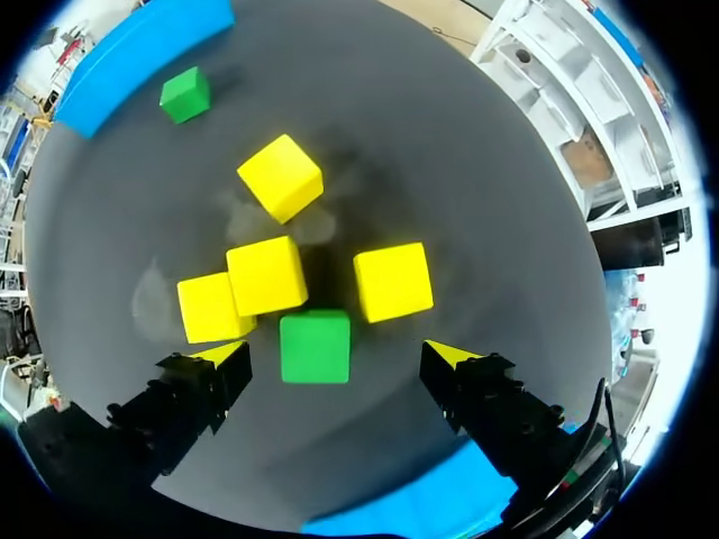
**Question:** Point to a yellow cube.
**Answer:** (x=266, y=275)

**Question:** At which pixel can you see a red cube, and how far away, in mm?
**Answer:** I'd need a view that shows the red cube, and this one doesn't.

